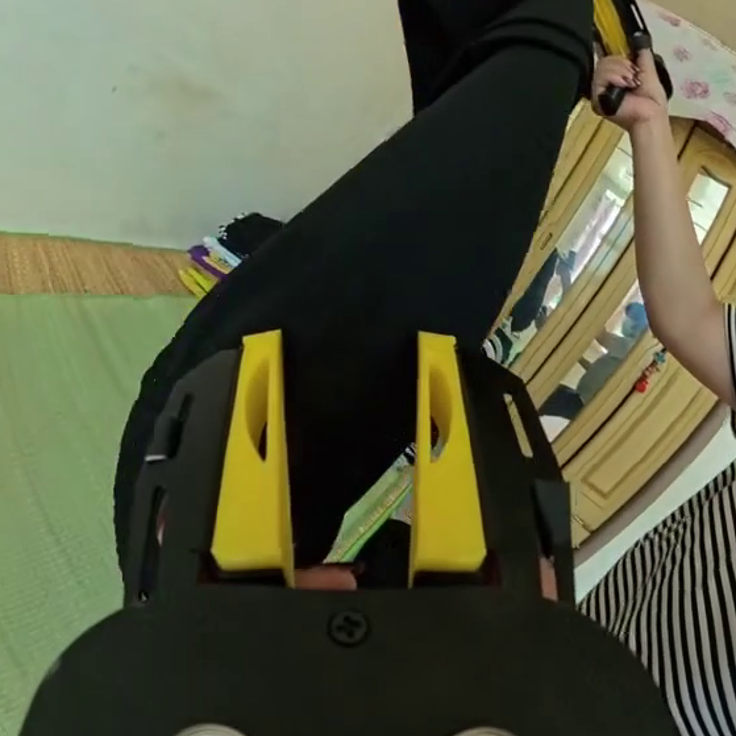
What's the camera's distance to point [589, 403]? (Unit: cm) 149.2 cm
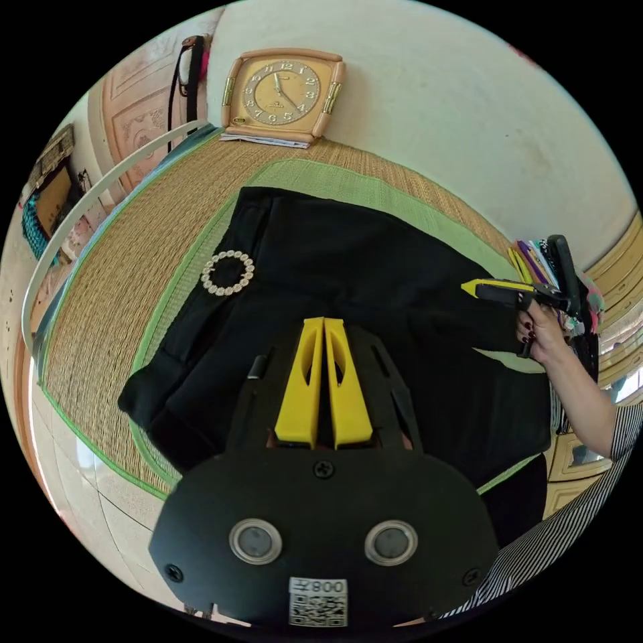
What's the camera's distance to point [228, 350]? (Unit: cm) 19.3 cm
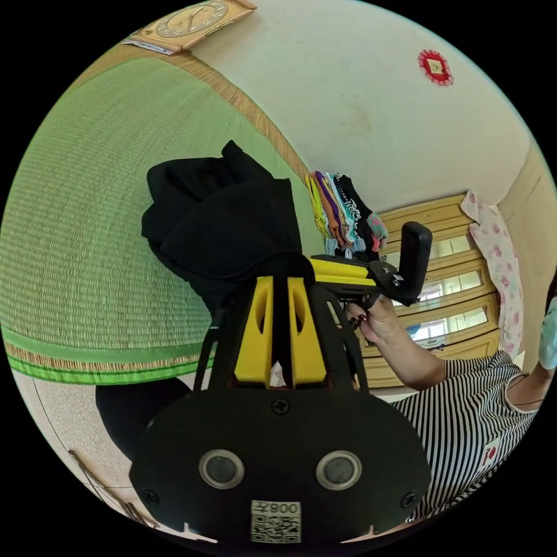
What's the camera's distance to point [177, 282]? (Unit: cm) 19.1 cm
